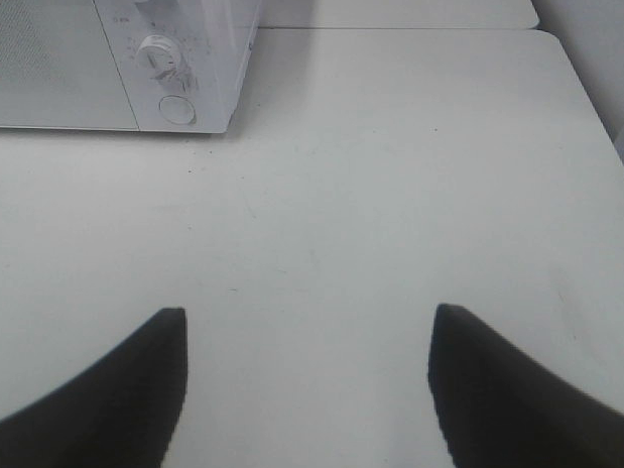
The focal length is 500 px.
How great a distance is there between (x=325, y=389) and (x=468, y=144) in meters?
0.305

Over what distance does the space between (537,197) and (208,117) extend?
1.087 feet

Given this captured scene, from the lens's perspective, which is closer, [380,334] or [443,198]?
[380,334]

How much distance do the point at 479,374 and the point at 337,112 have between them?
50.2 centimetres

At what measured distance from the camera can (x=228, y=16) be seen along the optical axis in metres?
0.497

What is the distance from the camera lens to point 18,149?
1.765 ft

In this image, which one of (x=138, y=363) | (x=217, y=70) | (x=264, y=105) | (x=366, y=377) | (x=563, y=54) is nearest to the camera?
(x=138, y=363)

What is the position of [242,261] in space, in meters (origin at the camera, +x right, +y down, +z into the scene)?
(-0.060, 0.024, 0.438)

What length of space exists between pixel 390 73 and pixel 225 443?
0.461 m

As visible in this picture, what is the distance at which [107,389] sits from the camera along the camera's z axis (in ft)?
0.267

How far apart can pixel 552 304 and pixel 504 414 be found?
35.9 cm

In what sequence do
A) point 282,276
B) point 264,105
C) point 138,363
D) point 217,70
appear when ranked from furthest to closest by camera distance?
point 264,105, point 217,70, point 282,276, point 138,363

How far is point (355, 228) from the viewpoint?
0.459m

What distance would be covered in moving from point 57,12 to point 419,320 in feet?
1.313

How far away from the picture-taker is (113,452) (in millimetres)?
78

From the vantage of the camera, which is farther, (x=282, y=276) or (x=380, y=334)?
(x=282, y=276)

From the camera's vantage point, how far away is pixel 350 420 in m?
0.351

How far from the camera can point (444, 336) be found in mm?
112

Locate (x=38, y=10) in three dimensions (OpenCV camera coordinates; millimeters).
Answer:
(-237, -194, 431)

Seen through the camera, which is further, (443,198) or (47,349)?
(443,198)

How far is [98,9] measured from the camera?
42.5 cm

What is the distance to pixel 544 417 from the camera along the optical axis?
0.075 m

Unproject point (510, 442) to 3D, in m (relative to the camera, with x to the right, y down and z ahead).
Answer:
(0.032, 0.033, 0.084)
